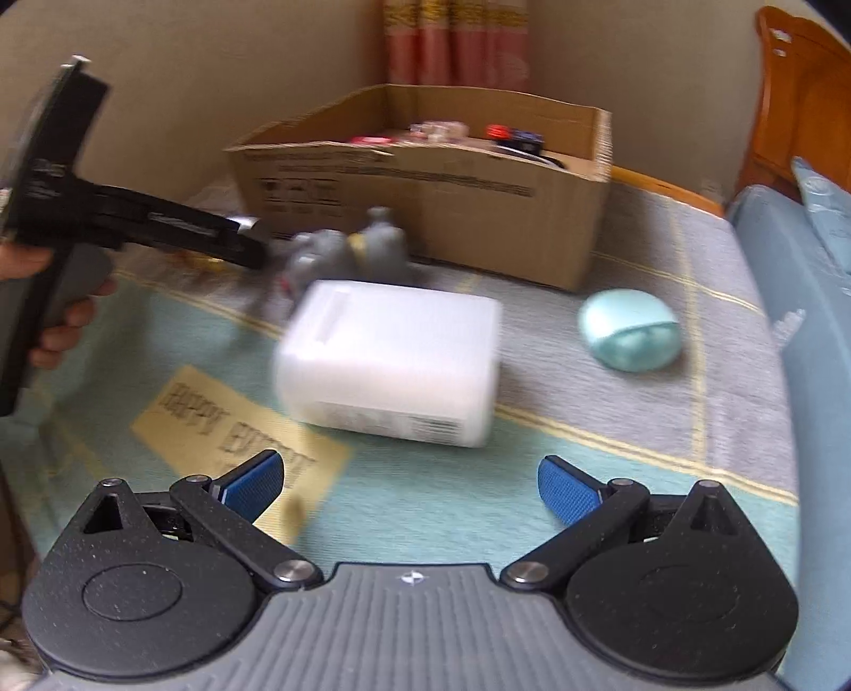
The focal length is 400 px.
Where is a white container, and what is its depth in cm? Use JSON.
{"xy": [389, 362], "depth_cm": 12.9}
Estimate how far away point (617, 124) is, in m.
0.979
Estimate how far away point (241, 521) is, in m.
0.071
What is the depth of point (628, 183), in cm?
34.3
